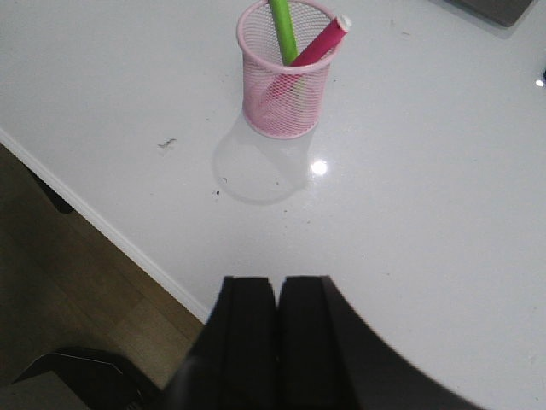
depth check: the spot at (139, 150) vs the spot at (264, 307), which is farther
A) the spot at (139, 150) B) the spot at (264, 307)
A
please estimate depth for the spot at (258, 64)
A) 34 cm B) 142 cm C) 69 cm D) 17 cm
A
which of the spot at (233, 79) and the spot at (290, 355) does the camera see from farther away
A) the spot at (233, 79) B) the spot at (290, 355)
A
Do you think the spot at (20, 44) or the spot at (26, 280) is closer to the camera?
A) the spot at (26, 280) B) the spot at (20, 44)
B
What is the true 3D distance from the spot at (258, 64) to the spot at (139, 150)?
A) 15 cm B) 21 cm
A
